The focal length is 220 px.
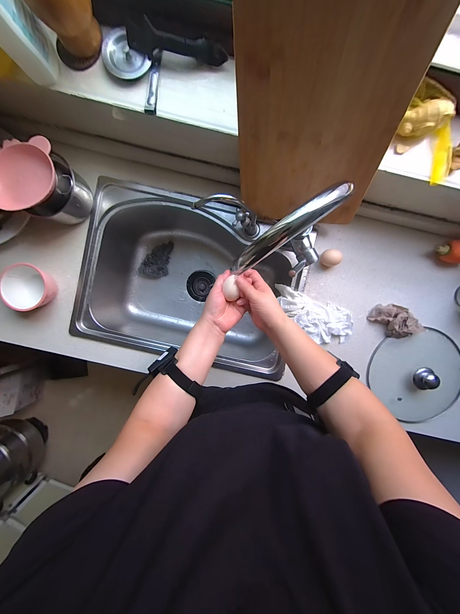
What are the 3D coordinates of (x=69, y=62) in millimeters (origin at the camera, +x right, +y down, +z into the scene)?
(-293, -444, 398)

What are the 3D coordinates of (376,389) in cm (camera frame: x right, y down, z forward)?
(40.2, 22.7, 60.0)

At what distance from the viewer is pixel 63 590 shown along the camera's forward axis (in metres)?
0.15

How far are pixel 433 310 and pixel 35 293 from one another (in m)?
1.07

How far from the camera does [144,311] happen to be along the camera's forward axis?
30.76 inches

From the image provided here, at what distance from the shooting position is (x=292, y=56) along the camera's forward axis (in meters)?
0.30

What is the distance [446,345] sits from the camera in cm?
58.9

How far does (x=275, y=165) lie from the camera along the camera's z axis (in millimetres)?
434

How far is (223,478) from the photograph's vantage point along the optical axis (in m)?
0.23

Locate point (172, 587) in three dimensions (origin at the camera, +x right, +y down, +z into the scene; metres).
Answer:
(-0.041, 0.200, 0.156)

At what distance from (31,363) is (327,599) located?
1.66 meters

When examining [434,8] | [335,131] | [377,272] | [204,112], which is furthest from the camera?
[377,272]

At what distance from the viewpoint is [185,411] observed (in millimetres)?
390

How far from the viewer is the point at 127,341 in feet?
1.94

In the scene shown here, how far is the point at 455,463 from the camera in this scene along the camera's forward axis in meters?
0.81

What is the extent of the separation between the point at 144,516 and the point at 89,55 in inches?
26.71

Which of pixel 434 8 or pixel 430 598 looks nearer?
pixel 430 598

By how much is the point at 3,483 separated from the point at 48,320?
1204 millimetres

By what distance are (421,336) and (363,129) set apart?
1.688 feet

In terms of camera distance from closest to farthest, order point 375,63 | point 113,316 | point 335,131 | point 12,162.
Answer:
point 375,63 → point 335,131 → point 12,162 → point 113,316

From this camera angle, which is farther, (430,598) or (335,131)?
(335,131)

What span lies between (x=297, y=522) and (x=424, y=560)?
88 millimetres

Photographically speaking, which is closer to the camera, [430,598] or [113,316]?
[430,598]
